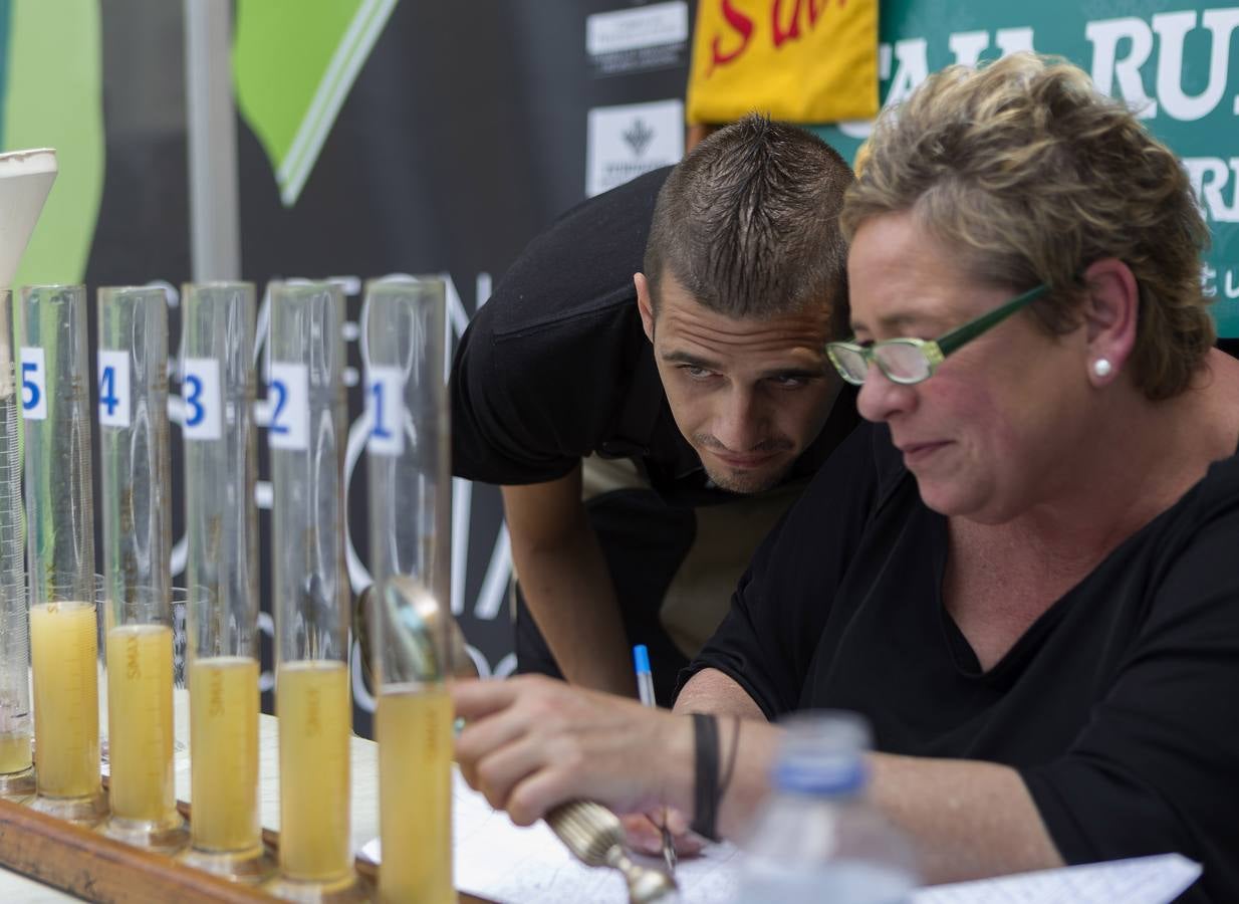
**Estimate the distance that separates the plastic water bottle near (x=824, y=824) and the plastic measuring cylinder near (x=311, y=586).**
They're about 30.8 cm apart.

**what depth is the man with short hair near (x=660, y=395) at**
Roughly 163.7 cm from the viewpoint.

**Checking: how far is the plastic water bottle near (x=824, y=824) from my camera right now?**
Maybe 82.7 cm.

